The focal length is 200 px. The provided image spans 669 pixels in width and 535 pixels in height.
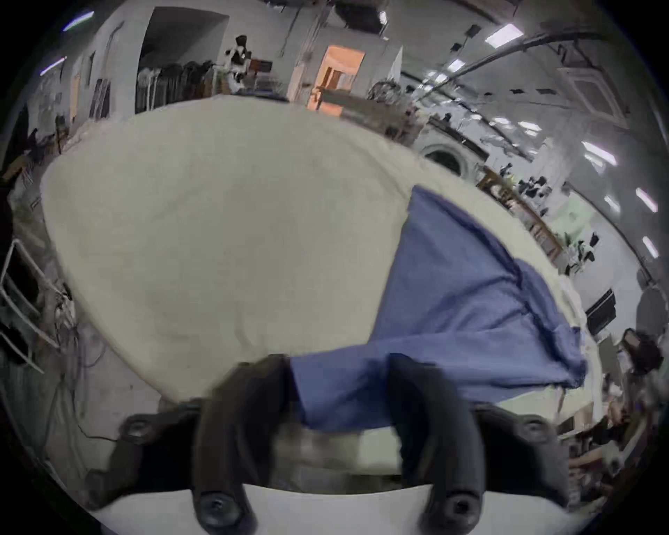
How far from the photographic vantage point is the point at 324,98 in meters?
1.287

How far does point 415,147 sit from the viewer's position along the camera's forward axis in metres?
1.274

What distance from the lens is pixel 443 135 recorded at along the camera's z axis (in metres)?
1.123

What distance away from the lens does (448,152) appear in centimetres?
121.6

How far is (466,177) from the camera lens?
129.8 centimetres

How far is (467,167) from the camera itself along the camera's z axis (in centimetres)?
122.9

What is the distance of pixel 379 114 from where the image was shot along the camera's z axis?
1.253m

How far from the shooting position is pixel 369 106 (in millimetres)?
1194

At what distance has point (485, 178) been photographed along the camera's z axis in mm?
1276
